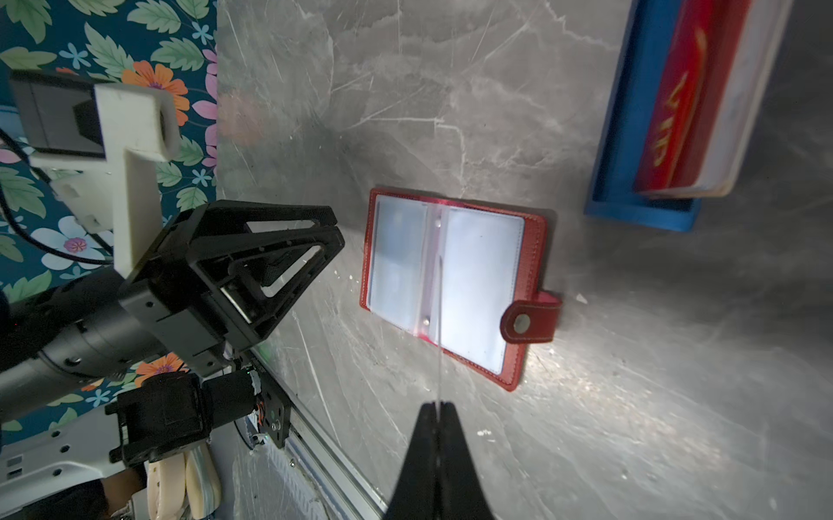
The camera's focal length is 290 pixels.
Query: Could a parallel gripper set to 70 millimetres close around the card holder? (Y/N)
Result: N
